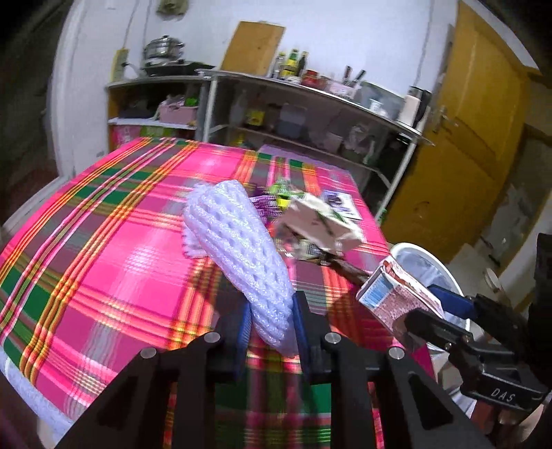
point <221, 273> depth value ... 0.204 m
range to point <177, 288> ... 0.177 m
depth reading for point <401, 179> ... 1.069 m
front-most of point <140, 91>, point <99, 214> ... point <99, 214>
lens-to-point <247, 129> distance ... 1.135 m
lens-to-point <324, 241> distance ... 0.230 m
